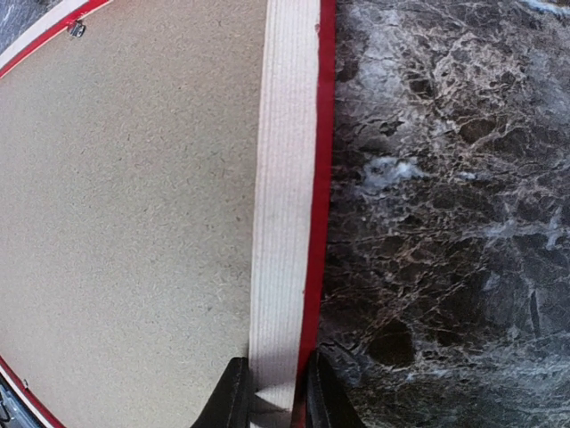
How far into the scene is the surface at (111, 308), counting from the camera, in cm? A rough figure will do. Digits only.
13
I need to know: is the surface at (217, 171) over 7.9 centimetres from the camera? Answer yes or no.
Yes.
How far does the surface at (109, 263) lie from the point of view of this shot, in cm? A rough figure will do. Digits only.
12
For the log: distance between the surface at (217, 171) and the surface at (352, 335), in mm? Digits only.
70
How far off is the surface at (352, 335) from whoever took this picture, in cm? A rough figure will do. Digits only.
9
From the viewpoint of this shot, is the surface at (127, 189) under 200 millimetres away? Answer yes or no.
Yes.
